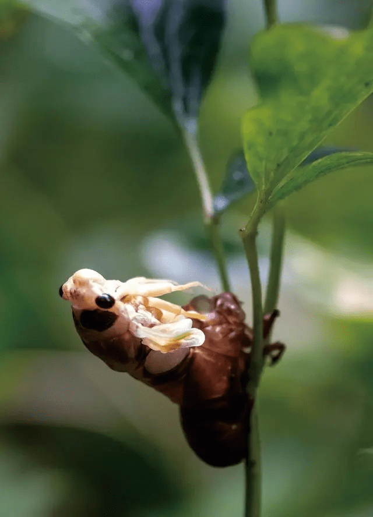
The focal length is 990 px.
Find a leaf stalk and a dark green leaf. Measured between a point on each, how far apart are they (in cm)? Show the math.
Leaf stalk: at (207, 205), depth ≈ 16.1 cm
Dark green leaf: at (234, 183), depth ≈ 16.3 cm
Gap in the image plane ≈ 0.6 cm
Depth gap = 16.3 - 16.1 = 0.2 cm
Straight-line distance = √(gap in the image plane² + depth gap²) = √(0.6² + 0.2²) = 0.6 cm
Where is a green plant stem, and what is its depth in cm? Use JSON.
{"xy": [256, 301], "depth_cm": 13.2}
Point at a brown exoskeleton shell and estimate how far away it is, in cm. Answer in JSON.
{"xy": [195, 373], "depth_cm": 14.6}
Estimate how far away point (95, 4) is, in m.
0.177
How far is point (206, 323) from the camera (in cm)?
14.9
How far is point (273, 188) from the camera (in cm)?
12.8
